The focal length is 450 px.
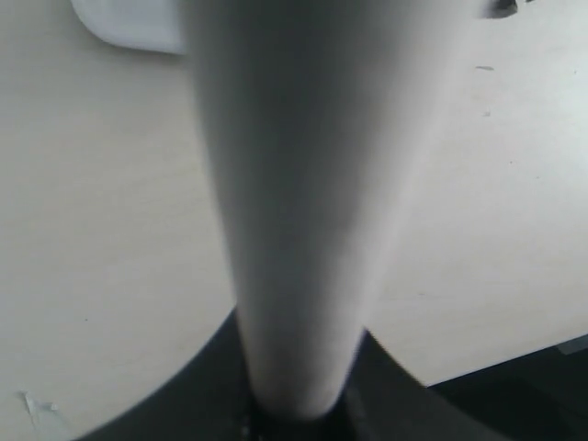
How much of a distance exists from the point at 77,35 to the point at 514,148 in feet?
0.99

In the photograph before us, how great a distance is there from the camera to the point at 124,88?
28.0cm

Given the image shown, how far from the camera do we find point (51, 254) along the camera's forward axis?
0.910 feet

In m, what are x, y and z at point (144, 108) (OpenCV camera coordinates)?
(-0.092, -0.057, 0.283)

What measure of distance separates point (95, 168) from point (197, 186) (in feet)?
0.20

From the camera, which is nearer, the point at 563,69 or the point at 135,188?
the point at 135,188

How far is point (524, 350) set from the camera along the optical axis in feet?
1.14

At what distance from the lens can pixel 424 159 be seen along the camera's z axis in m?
0.32

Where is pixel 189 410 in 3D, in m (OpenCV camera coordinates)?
(-0.015, 0.030, 0.065)

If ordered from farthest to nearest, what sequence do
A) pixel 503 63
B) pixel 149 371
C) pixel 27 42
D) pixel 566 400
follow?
pixel 566 400 > pixel 503 63 > pixel 149 371 > pixel 27 42

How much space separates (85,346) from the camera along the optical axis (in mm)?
284

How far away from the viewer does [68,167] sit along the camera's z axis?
0.28 m

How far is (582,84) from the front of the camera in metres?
0.34

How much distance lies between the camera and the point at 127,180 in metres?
0.28

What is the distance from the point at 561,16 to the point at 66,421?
17.13 inches

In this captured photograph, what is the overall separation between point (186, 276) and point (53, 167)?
103 millimetres

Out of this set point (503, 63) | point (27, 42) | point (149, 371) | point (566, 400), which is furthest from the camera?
point (566, 400)

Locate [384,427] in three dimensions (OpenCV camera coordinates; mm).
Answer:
(12, 30, 61)

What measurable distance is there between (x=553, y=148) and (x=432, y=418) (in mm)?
331

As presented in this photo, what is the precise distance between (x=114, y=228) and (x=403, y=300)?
20.2 centimetres

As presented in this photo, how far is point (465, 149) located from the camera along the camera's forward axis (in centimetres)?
32.4

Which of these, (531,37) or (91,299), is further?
(531,37)

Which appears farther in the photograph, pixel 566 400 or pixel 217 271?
pixel 566 400
